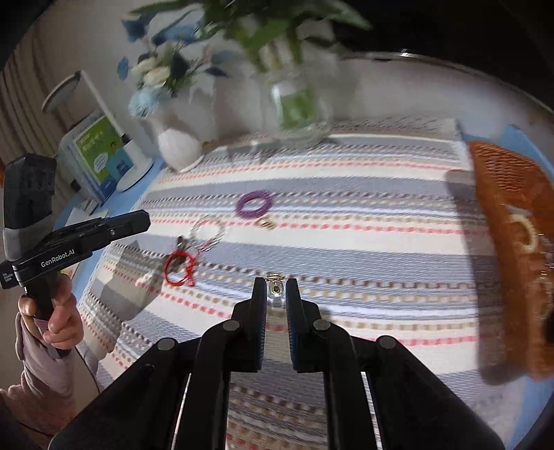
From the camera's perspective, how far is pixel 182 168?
442 mm

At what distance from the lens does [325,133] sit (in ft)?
1.166

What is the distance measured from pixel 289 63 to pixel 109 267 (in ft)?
1.615

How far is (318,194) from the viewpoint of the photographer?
283 millimetres

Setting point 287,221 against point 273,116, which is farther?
point 273,116

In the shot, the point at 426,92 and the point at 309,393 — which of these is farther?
the point at 426,92

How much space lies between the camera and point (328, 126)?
0.346m

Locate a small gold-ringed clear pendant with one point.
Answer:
[276, 286]

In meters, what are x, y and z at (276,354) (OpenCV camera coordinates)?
(0.000, 0.113, 0.170)

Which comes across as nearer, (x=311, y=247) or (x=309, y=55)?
(x=311, y=247)

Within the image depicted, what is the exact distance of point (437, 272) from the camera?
168 mm

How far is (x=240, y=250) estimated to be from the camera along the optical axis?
0.856 feet

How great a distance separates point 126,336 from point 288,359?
0.756 feet

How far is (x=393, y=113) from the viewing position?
0.337 m

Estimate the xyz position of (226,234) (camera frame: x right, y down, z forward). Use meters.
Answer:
(-0.067, 0.005, 0.285)

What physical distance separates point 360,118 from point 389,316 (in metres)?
0.382

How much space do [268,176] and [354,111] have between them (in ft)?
0.760

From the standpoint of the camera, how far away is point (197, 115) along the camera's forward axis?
47.0 cm
